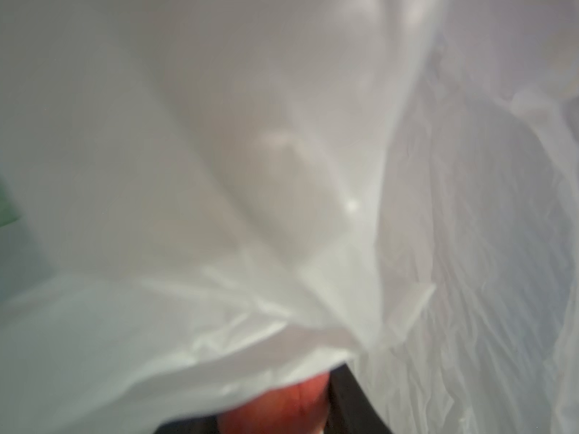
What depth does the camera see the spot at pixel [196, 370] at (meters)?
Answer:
I'd estimate 0.142 m.
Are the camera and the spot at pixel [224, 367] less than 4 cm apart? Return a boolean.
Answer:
False
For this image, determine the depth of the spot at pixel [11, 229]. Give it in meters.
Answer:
Looks like 0.129 m.
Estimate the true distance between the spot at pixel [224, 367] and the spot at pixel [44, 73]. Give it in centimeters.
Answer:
Somewhere around 21.4 cm.
